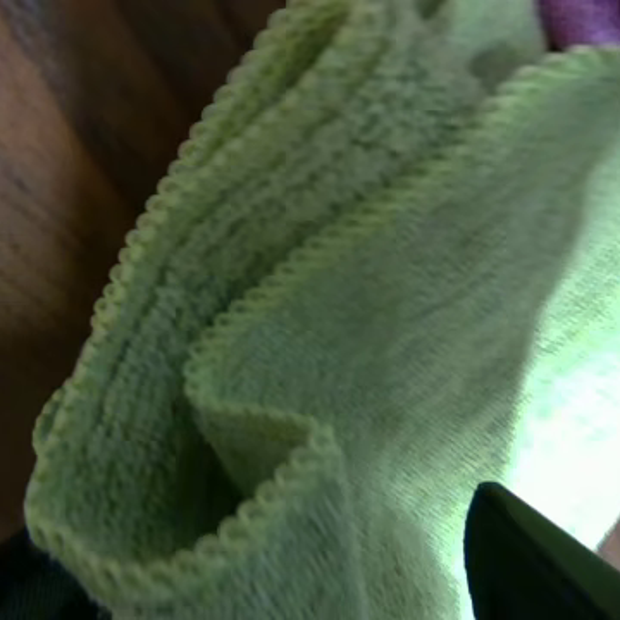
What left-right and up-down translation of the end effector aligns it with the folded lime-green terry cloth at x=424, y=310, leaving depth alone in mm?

right: 23 millimeters and up: 32 millimeters

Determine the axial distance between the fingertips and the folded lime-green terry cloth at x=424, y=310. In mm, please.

around 12 millimeters

